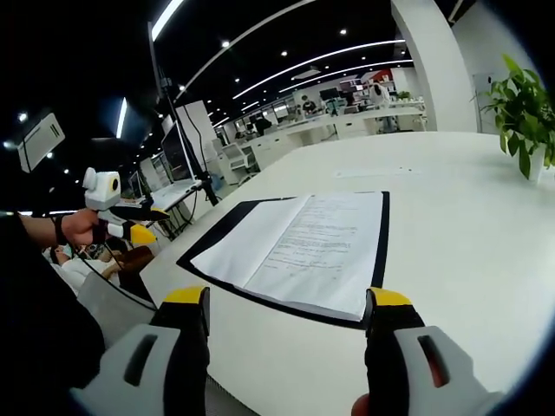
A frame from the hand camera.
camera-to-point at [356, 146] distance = 0.80 metres
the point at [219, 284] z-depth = 0.31 metres
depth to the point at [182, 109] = 3.67 metres
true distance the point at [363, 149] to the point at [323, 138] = 3.44 metres
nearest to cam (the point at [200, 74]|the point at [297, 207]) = the point at [297, 207]
